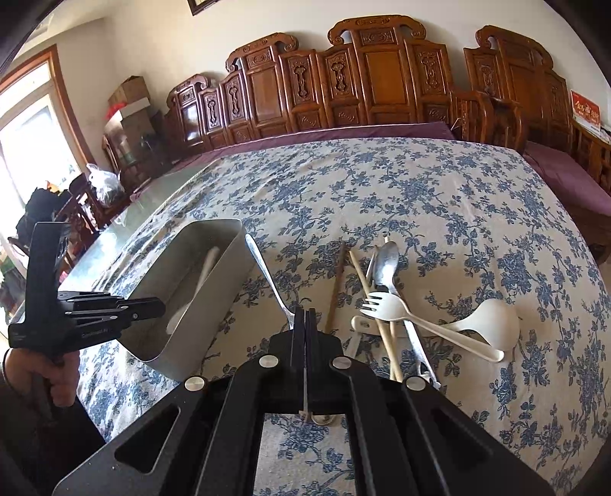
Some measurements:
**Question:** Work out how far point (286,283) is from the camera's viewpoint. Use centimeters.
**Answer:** 26.8

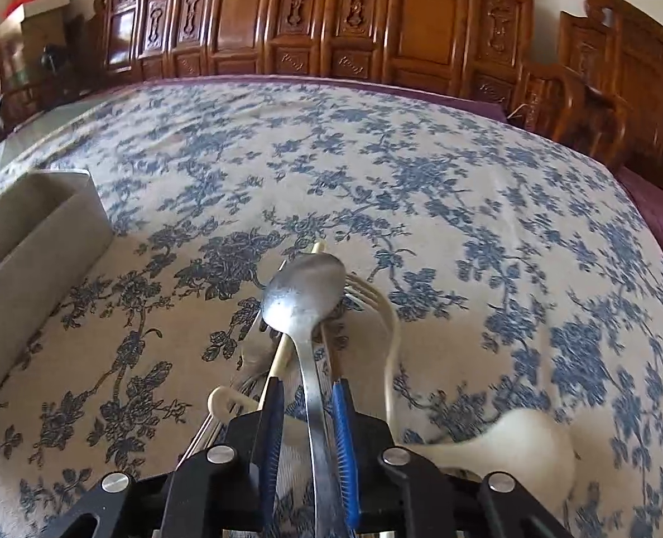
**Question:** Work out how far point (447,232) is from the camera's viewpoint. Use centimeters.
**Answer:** 24.2

